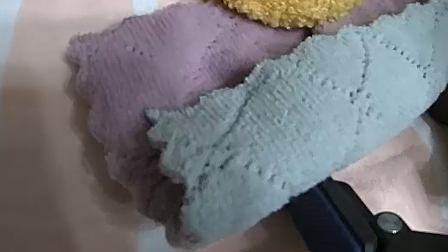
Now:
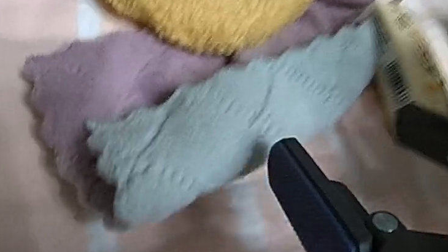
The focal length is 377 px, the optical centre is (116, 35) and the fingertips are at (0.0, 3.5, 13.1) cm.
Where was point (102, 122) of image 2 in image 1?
[167, 108]
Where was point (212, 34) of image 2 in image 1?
[290, 3]
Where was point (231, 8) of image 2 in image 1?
out of view
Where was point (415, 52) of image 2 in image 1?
out of view
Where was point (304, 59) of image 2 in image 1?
[399, 28]
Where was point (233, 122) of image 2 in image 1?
[329, 103]
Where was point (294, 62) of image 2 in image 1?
[389, 31]
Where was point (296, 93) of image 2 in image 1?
[395, 67]
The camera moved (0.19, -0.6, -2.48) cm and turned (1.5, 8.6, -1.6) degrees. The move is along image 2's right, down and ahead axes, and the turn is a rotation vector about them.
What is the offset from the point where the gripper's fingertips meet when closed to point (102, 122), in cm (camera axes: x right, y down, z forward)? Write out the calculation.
Same point in image 1: (167, 108)
Lens distortion: small
Without the rotation = (167, 108) rotated by (-1.5, -8.6, 1.6) degrees = (108, 118)
Disparity in x = 108 - 102 = 6 px, too small to triangulate
Estimated depth ≈ 13.0 cm
Right of the camera = (x - centre x) × depth / focal length = (102 - 116) × 13.0 / 377 = -0.5 cm
Down from the camera = (y - centre y) × depth / focal length = (122 - 35) × 13.0 / 377 = 3.0 cm
From the fingertips = (right, down, depth) - fingertips = (-0.5, 3.0, 13.0) - (0.0, 3.5, 13.1) = (-0.5, -0.5, -0.1) cm
Would the fingertips close on that exact spot? yes
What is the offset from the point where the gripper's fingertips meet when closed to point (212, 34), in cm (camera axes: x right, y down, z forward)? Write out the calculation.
Same point in image 1: (290, 3)
Lens distortion: too large to triangulate
Estimated depth ≈ 15.4 cm
Right of the camera = (x - centre x) × depth / focal length = (212 - 116) × 15.4 / 377 = 3.9 cm
Down from the camera = (y - centre y) × depth / focal length = (34 - 35) × 15.4 / 377 = 0.0 cm
From the fingertips = (right, down, depth) - fingertips = (3.9, 0.0, 15.4) - (0.0, 3.5, 13.1) = (3.9, -3.5, 2.3) cm
Would the fingertips close on that exact spot? no
